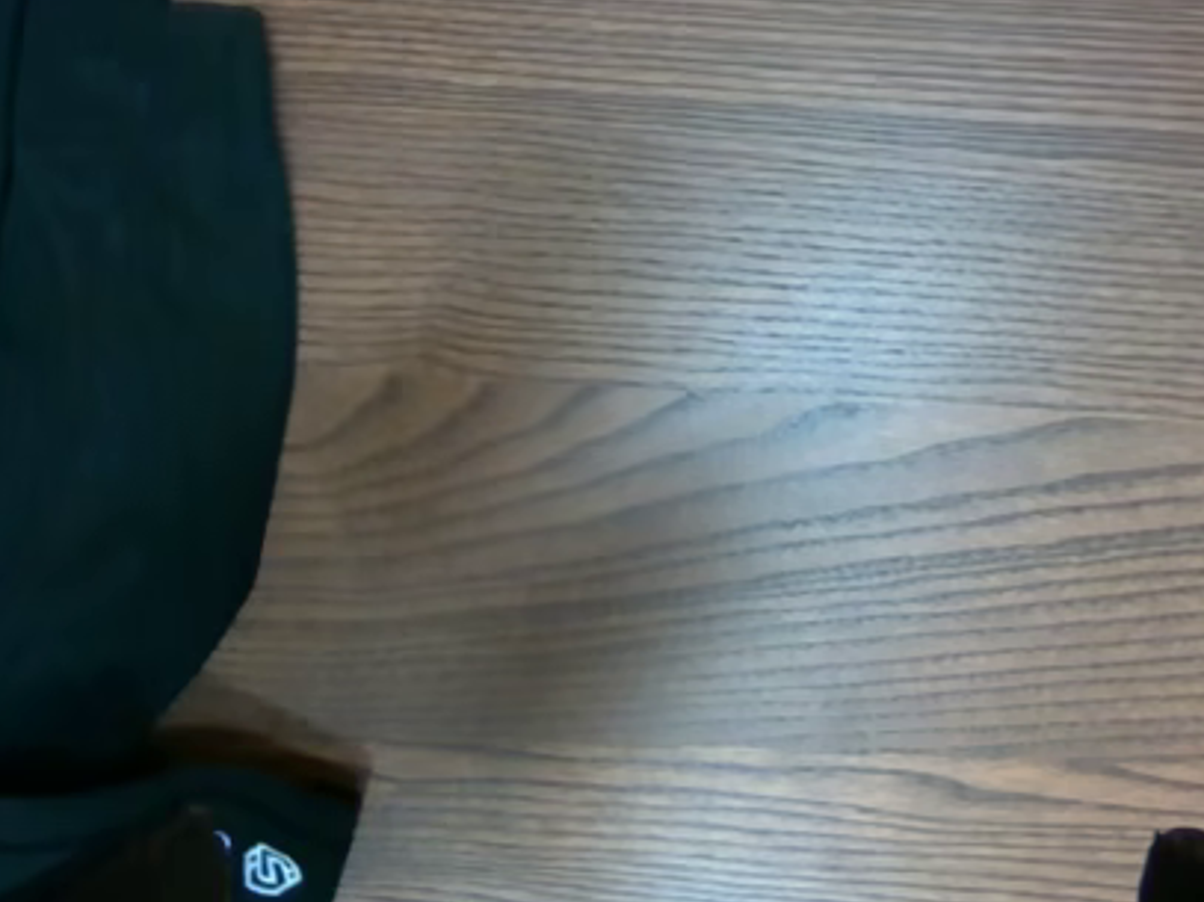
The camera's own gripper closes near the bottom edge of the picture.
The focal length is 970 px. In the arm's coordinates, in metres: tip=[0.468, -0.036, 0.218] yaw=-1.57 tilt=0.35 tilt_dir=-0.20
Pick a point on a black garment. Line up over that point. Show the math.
Black garment: at (19, 288)
Spot straight below the gripper: (639, 548)
Error right in the image ≈ -0.186 m
Error up in the image ≈ 0.080 m
Image right, in the arm's axes = (cos(yaw), sin(yaw)) = (cos(-1.57), sin(-1.57)) = (0.001, -1.000)
Image up, in the arm's axes = (-sin(yaw), cos(yaw)) = (1.000, 0.001)
Move = error right × image right + error up × image up = -0.186 × (0.001, -1.000) + 0.080 × (1.000, 0.001) = (0.080, 0.186) m
New position = tip + move = (0.468, -0.036) + (0.080, 0.186) = (0.548, 0.150) m
Distance to move = √(0.080² + 0.186²) = 0.202 m
Lined up before the move (within 0.02 m)? 0.202 ≥ 0.02, so no
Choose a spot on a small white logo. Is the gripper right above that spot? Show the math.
Small white logo: at (276, 873)
Spot straight below the gripper: (639, 548)
Error right in the image ≈ -0.117 m
Error up in the image ≈ -0.106 m
Image right, in the arm's axes = (cos(yaw), sin(yaw)) = (cos(-1.57), sin(-1.57)) = (0.001, -1.000)
Image up, in the arm's axes = (-sin(yaw), cos(yaw)) = (1.000, 0.001)
Move = error right × image right + error up × image up = -0.117 × (0.001, -1.000) + (-0.106) × (1.000, 0.001) = (-0.106, 0.117) m
New position = tip + move = (0.468, -0.036) + (-0.106, 0.117) = (0.362, 0.081) m
Distance to move = √((-0.106)² + 0.117²) = 0.158 m
Lined up (within 0.02 m)? 0.158 ≥ 0.02, so no
